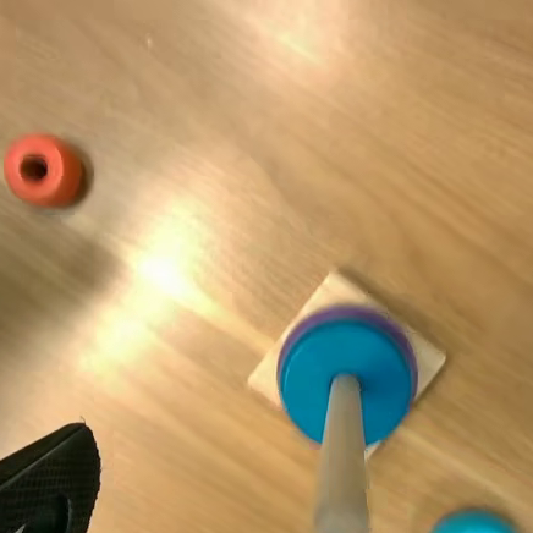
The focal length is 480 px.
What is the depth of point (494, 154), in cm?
28.5
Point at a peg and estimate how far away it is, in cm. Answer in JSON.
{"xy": [340, 468], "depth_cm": 13.2}
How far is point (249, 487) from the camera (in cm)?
30.0
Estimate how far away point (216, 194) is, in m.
0.294
